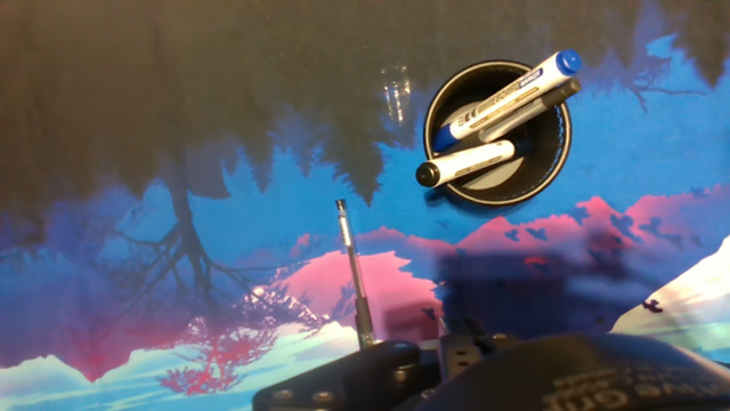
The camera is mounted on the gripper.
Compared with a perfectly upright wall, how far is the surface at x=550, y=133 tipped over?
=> 1 degree.
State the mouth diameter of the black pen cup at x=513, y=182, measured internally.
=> 8 cm.
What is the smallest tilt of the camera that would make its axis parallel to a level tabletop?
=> 83 degrees.
